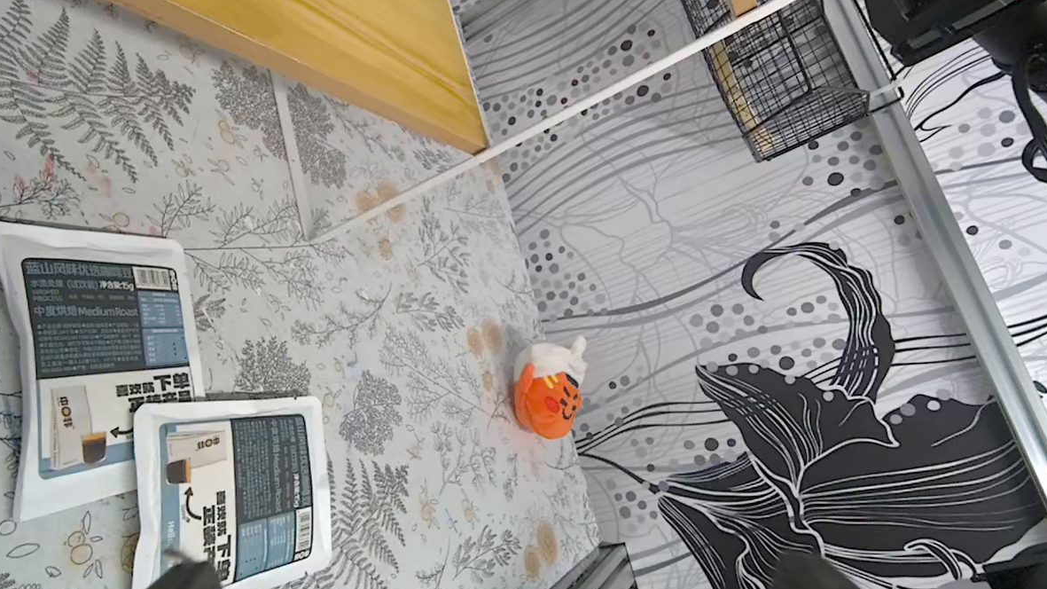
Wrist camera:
The small orange toy at (550, 367) is roughly 69 mm across.
In camera coordinates, the small orange toy at (550, 367) has a depth of 626 mm.
